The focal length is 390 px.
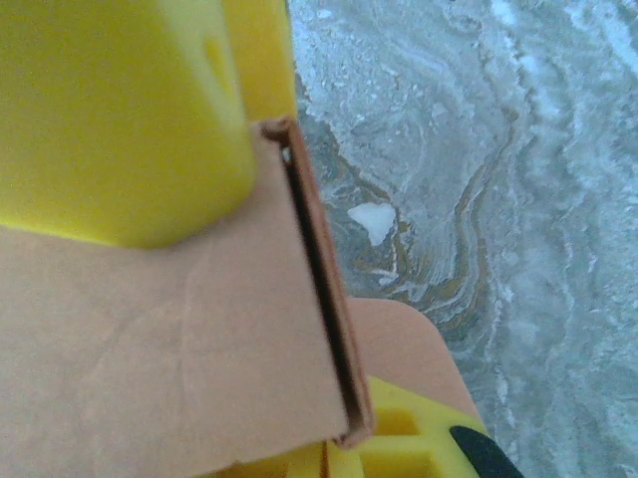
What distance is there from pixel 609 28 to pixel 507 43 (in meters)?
0.056

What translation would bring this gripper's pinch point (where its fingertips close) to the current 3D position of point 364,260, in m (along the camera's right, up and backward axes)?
(0.016, 0.027, -0.059)

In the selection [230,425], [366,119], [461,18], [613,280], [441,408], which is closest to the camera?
[230,425]

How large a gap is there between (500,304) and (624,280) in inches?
1.74

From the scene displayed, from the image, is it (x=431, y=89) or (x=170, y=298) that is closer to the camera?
(x=170, y=298)

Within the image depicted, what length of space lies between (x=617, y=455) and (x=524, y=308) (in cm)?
4.6

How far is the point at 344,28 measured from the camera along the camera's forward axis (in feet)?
0.825

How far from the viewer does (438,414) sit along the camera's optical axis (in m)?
0.067

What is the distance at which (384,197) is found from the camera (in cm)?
16.9

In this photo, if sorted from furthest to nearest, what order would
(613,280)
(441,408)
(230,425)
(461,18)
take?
(461,18) → (613,280) → (441,408) → (230,425)

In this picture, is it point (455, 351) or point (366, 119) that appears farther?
point (366, 119)

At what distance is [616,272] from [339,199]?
10.7 cm

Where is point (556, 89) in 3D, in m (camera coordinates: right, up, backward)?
(0.119, 0.076, -0.194)

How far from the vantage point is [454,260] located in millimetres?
147

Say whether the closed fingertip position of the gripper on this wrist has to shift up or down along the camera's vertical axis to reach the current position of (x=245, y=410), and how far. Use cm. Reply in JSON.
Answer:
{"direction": "up", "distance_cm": 1.6}

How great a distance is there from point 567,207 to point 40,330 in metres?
0.173

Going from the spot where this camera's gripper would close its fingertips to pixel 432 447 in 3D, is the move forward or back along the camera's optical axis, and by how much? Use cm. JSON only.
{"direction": "back", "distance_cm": 3.5}

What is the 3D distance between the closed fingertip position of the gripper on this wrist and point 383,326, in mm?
42

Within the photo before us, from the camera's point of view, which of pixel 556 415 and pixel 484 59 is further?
pixel 484 59

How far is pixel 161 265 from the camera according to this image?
0.046 meters

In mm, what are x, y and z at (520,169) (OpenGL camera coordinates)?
(87, 30, -168)

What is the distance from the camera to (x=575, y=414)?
11.4 centimetres

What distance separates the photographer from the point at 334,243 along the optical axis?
0.519 ft

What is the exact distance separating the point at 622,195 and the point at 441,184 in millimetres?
71

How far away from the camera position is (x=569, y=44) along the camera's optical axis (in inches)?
8.42

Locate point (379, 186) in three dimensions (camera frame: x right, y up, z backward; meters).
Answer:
(0.026, 0.023, -0.172)

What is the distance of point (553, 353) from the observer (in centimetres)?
12.4
